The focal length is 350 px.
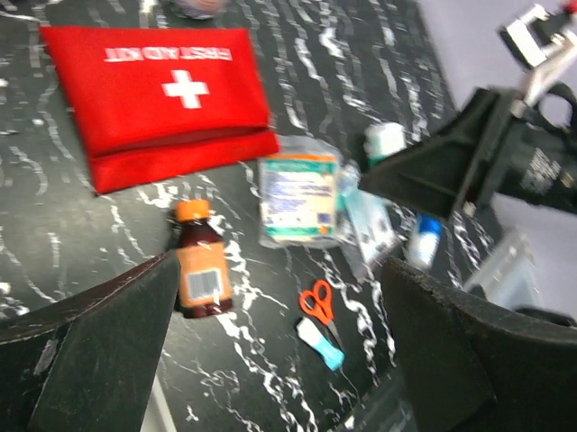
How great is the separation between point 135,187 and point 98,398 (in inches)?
9.69

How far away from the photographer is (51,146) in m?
0.276

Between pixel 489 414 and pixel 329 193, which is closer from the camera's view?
pixel 489 414

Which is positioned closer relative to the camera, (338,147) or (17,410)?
(17,410)

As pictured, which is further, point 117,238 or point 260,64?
point 260,64

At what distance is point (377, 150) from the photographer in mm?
441

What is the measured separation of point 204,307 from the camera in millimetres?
287

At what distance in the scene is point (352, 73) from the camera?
471mm

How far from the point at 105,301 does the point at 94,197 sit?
0.746 ft

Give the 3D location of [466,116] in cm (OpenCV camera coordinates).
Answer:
(13.4, -7.4, 25.5)

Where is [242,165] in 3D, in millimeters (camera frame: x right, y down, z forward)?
(-40, -55, 367)

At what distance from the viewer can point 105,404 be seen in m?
0.089

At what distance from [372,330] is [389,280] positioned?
335 mm

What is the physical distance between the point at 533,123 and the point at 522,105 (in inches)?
1.24

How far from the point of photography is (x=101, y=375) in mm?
87

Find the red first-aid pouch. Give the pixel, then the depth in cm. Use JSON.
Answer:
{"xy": [161, 90], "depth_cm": 29.7}

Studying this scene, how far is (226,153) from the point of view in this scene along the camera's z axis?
344 mm

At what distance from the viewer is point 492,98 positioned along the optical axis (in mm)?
240
